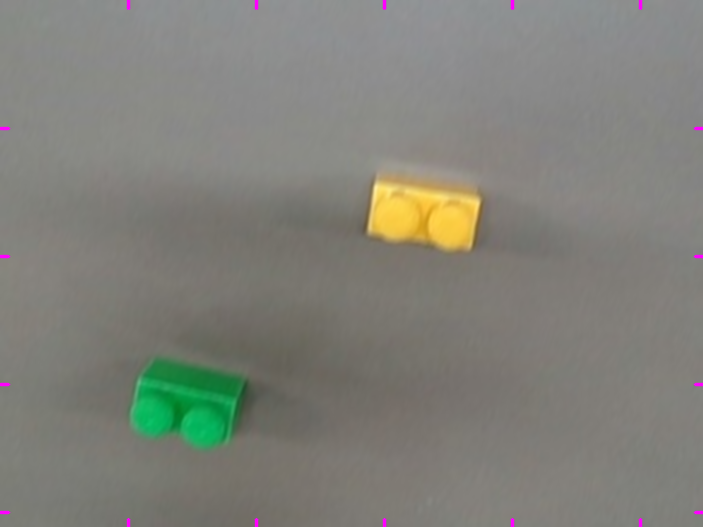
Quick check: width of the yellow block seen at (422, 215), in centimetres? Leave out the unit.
3.5
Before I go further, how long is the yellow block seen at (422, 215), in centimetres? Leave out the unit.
6.0
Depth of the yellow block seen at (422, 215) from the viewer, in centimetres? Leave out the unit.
54.7
